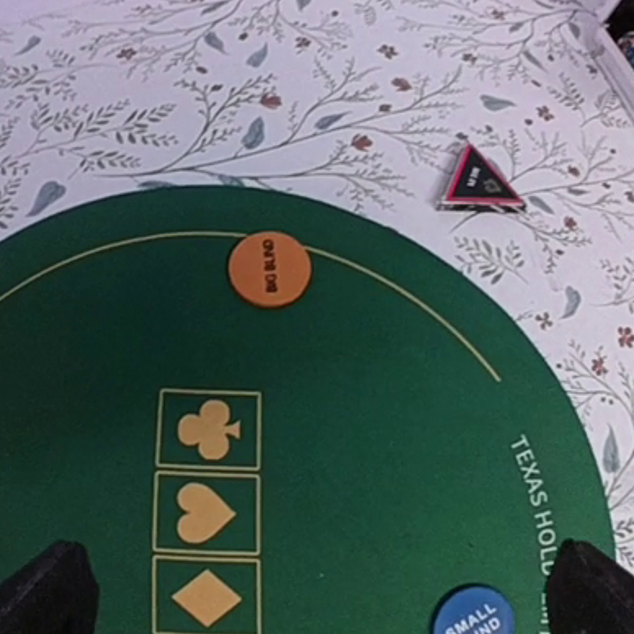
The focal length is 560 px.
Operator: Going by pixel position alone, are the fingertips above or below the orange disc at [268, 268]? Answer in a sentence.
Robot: In the photo, the fingertips are below the orange disc at [268, 268].
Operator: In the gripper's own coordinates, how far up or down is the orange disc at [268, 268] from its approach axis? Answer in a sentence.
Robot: Go 3.9 cm down.
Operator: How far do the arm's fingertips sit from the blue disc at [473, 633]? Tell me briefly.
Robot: Around 22.3 cm to the blue disc at [473, 633].
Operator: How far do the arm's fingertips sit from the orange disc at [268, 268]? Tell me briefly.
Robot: Around 24.7 cm to the orange disc at [268, 268].
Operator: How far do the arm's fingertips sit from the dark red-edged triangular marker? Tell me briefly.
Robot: Around 32.3 cm to the dark red-edged triangular marker.
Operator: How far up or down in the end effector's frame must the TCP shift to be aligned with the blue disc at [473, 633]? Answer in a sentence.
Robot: Shift 18.6 cm down.
